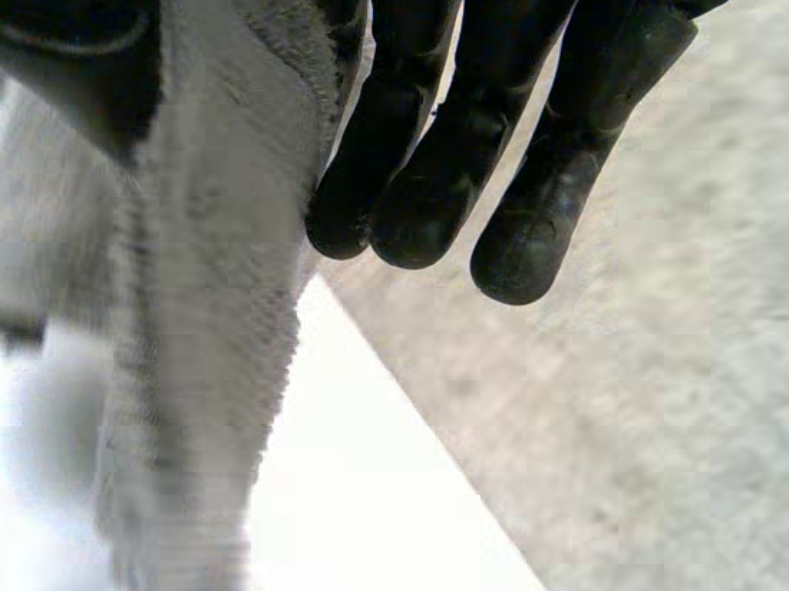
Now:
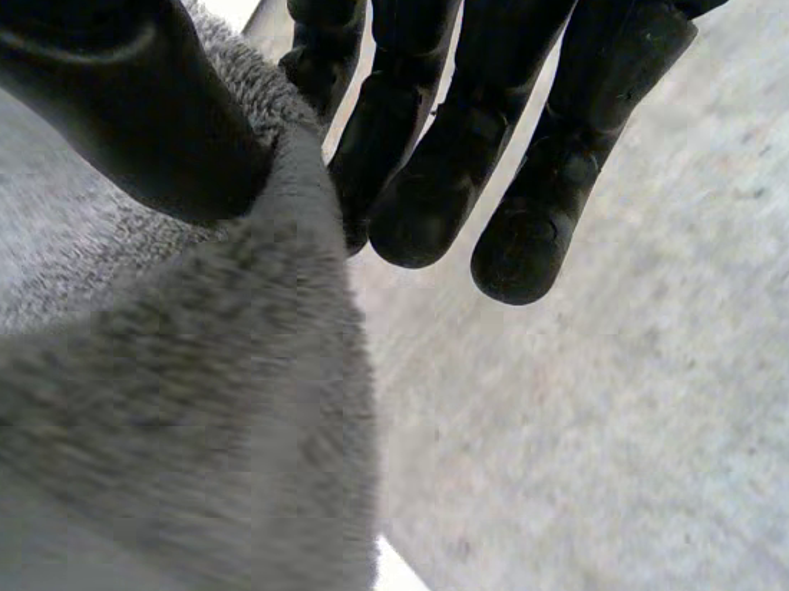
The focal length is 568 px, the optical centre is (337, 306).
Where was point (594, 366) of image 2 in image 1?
[637, 216]
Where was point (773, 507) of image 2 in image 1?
out of view
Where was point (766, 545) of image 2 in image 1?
[770, 407]
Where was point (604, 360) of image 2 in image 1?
[650, 211]
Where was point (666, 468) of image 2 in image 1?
[689, 326]
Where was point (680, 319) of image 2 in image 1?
[744, 174]
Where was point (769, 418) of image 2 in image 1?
out of view
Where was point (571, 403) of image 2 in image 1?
[604, 253]
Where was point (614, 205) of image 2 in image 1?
[702, 38]
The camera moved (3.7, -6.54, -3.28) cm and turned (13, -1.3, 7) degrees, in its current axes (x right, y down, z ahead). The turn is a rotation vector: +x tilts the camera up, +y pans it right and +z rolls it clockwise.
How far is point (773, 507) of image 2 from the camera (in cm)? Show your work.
In image 1: out of view, so can't triangulate
Estimated depth ≈ 53.5 cm
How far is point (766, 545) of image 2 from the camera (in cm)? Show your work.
In image 1: (770, 407)
Lens distortion: small
With the camera's turn undone = (770, 407) rotated by (-13, 1.3, -7) degrees = (835, 490)
Parallax in x = 835 − 766 = 69 px
Pixels from centre = 835 − 337 = 498 px
Depth = (focal length × move right − pixels from centre × move ahead) / parallax = (568 × 3.7 − 498 × (-3.28)) / 69 = (2101.6 − (-1633.44)) / 69 = 3735.04 / 69 = 54.1 cm
